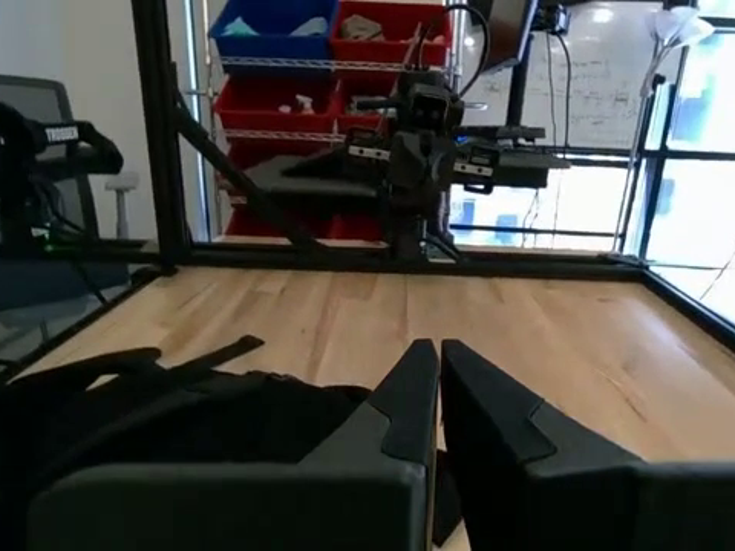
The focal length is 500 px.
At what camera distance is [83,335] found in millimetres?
550

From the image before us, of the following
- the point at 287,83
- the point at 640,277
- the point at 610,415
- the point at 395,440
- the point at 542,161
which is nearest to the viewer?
the point at 395,440

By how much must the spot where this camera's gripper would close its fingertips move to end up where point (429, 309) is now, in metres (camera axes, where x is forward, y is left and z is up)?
(0.524, -0.063, -0.025)

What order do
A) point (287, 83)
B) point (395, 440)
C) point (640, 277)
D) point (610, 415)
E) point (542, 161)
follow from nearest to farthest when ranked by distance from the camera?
point (395, 440) < point (610, 415) < point (640, 277) < point (542, 161) < point (287, 83)

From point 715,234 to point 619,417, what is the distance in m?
3.801

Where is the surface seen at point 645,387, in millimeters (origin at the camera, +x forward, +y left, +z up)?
(458, -266, -108)

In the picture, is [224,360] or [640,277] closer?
[224,360]

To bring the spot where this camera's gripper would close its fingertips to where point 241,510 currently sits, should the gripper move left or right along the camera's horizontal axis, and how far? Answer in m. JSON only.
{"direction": "left", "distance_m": 0.025}

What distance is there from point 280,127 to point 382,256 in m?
2.042

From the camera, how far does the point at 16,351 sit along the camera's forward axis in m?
0.505

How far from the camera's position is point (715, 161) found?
3.291m

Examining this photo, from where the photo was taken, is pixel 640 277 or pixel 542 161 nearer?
pixel 640 277

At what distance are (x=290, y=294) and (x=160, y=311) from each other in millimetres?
162

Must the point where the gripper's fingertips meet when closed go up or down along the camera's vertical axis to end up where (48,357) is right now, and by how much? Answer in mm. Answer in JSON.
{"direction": "down", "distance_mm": 62}

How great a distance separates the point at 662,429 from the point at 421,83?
46.9cm

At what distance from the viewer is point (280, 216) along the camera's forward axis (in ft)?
2.594

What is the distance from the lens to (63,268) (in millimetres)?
825

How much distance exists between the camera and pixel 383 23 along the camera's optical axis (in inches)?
110.64

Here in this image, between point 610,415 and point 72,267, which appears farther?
point 72,267

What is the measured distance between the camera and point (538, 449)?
59 mm

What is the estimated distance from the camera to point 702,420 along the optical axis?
40.7 cm

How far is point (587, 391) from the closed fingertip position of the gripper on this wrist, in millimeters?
402

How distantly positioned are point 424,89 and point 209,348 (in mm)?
380

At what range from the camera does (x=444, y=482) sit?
339mm

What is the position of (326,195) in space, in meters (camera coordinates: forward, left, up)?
(1.116, 0.089, 0.179)

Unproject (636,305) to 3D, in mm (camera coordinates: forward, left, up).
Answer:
(659, -369, -41)

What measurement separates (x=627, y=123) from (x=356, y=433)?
3.840 meters
